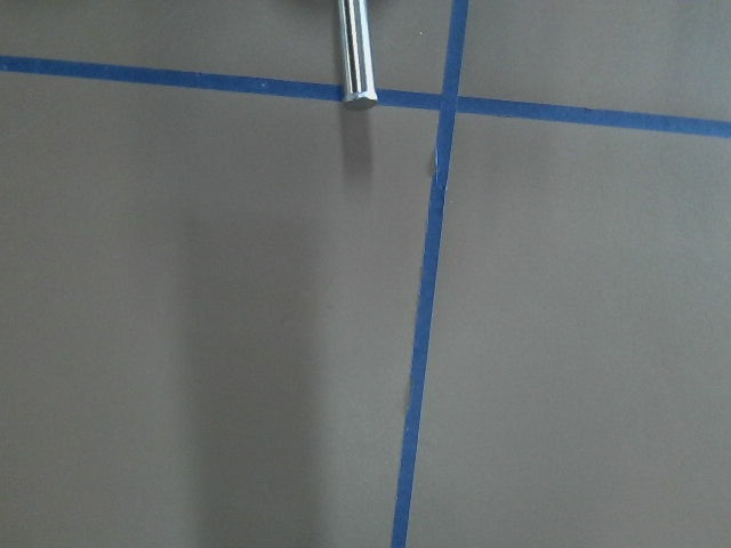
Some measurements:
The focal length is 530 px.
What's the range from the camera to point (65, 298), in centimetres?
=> It's roughly 35.4 centimetres from the lens.
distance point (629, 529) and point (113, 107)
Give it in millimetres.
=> Looks like 439 millimetres.
